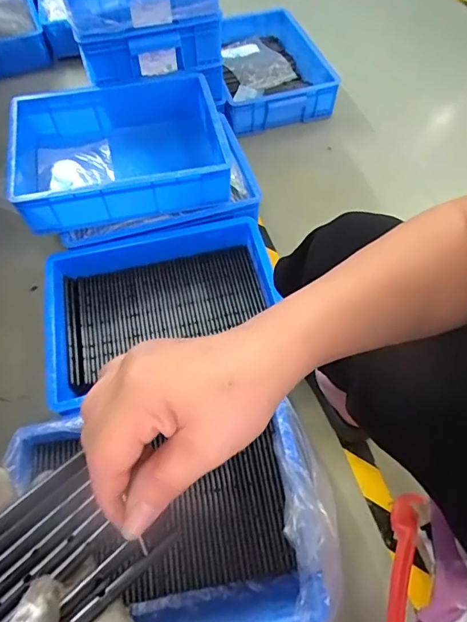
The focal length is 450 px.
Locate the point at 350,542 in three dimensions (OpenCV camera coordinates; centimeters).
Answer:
(18.0, 35.1, 71.8)

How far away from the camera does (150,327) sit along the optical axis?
87.7cm

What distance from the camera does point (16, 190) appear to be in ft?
2.827

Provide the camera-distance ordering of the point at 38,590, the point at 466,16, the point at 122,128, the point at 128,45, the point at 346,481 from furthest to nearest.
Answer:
1. the point at 466,16
2. the point at 122,128
3. the point at 128,45
4. the point at 346,481
5. the point at 38,590

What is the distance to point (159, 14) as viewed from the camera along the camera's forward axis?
905 millimetres

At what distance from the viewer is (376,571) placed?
699 mm

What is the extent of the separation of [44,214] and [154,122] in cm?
37.6

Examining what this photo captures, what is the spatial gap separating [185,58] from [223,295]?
0.575 meters

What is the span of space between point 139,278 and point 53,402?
0.298 metres

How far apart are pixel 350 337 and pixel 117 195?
68.3 cm

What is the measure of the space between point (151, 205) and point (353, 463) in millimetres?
604

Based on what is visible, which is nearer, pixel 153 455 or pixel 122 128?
pixel 153 455

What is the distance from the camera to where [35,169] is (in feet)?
3.138

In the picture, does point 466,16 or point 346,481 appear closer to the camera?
point 346,481

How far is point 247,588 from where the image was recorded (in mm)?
691

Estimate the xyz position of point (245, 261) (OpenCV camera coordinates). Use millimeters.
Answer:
(26, -109, 946)

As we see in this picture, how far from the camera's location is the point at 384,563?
702 mm

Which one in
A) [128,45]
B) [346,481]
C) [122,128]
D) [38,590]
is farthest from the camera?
[122,128]

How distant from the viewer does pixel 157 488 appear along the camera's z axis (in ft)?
0.774

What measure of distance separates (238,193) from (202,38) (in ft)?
1.230

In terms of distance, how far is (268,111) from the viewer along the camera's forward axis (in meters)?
1.180

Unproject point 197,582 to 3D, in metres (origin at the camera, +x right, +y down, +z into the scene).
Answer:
(-0.048, 0.368, 0.653)

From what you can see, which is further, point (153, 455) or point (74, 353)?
point (74, 353)
